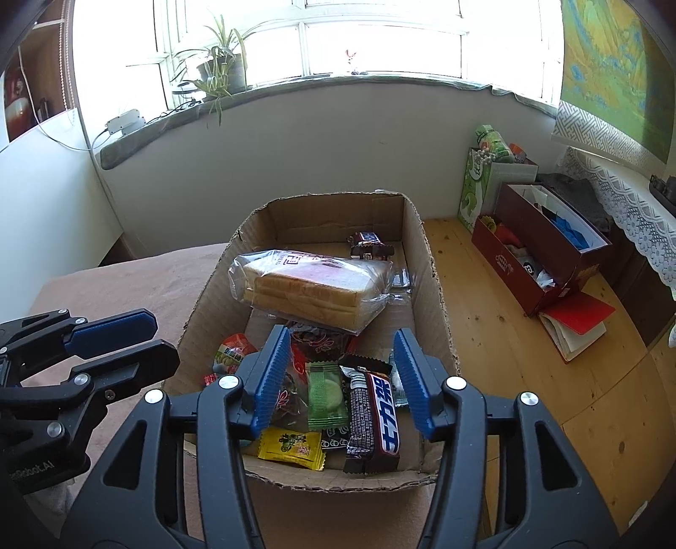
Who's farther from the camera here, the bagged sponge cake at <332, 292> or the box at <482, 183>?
The box

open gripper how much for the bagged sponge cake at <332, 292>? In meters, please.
About 0.048 meters

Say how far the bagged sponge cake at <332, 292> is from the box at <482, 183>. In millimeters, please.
About 641 millimeters

